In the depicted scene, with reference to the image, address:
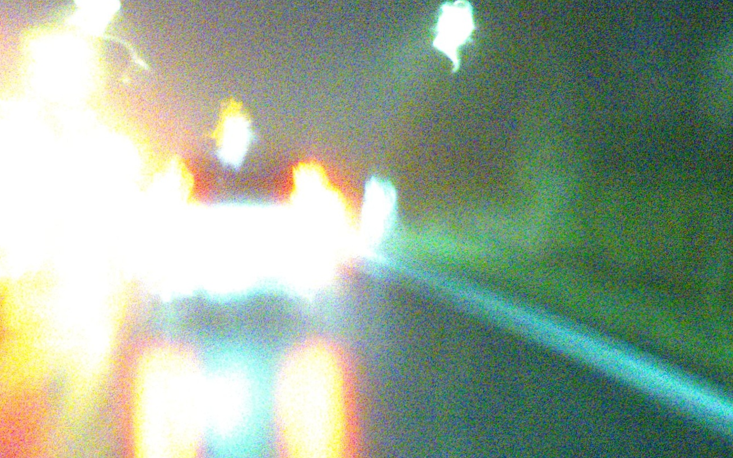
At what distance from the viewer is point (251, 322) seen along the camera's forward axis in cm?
1567

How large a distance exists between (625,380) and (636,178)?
1521 centimetres

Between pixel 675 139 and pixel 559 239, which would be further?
pixel 559 239

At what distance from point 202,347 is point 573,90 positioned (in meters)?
16.7

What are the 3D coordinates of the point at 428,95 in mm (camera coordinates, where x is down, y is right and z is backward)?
(-3200, 1490, -46285)

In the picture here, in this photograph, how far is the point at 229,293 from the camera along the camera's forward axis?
51.4ft

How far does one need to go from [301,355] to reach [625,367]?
10.4 feet

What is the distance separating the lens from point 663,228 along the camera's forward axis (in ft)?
86.2

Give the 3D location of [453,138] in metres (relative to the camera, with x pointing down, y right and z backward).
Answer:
(-2.02, 1.94, -42.88)

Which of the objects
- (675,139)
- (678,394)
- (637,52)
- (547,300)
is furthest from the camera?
(637,52)

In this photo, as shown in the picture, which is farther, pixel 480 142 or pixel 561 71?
pixel 480 142

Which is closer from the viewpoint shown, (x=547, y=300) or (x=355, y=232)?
(x=355, y=232)

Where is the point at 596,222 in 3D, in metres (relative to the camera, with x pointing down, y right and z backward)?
(-0.11, 3.57, -29.77)

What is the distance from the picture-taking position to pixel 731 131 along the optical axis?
2486 centimetres

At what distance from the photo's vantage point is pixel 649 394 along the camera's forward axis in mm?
12858

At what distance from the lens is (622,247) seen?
29.1 metres

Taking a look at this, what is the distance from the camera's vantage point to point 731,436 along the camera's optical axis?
1064 centimetres

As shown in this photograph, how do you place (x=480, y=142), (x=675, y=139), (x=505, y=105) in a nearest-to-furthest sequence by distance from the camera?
(x=675, y=139) < (x=480, y=142) < (x=505, y=105)

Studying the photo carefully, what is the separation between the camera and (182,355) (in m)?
15.7

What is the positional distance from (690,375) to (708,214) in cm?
1295

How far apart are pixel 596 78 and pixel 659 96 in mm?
1079

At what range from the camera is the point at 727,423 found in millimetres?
11171

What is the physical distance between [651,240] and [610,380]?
543 inches
